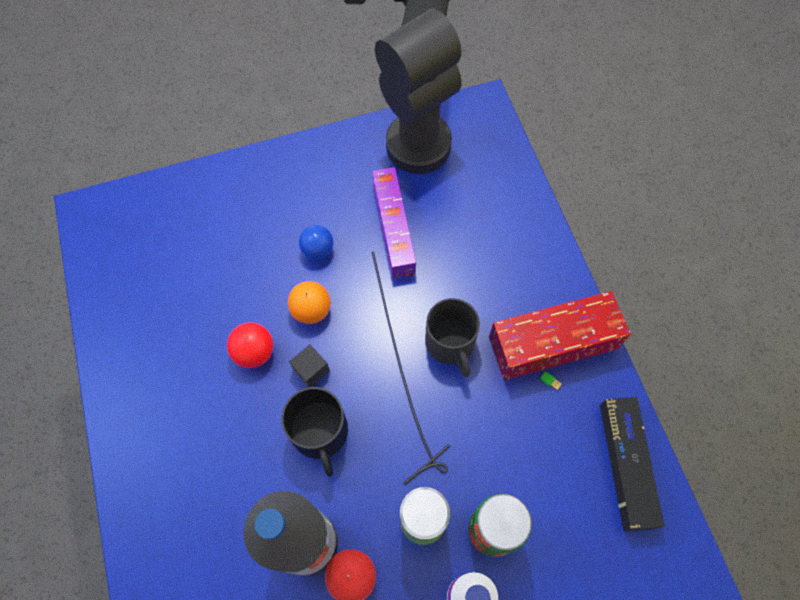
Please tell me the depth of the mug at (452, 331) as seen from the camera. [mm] about 1138 mm
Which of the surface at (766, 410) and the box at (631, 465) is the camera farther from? the surface at (766, 410)
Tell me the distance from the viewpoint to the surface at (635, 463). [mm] about 1019 mm
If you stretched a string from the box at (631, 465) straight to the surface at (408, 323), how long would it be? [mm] about 404 mm
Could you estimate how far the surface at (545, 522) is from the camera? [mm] about 1025 mm
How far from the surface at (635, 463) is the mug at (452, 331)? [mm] about 341 mm
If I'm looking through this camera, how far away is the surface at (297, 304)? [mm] about 1100 mm
